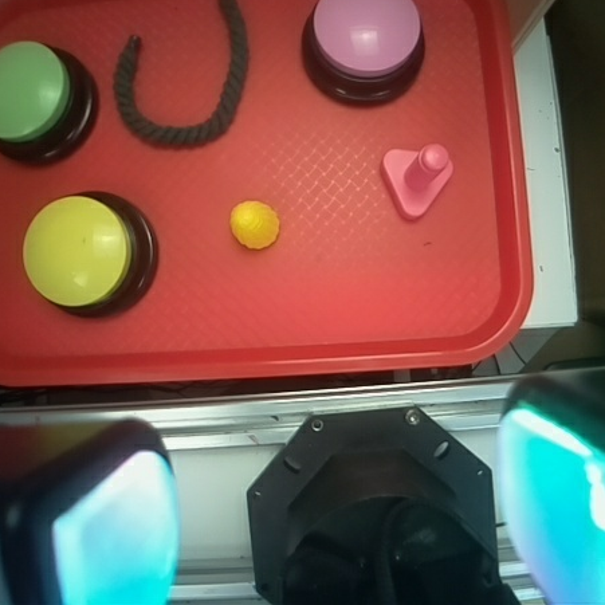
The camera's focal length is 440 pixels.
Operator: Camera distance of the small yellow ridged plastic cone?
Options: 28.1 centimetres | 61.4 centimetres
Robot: 28.1 centimetres
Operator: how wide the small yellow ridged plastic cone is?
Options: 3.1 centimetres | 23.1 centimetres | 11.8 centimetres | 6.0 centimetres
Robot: 3.1 centimetres
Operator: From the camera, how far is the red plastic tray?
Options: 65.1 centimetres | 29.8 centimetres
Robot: 29.8 centimetres
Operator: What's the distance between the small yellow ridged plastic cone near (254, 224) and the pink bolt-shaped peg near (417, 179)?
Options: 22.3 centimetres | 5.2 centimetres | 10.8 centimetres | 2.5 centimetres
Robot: 10.8 centimetres
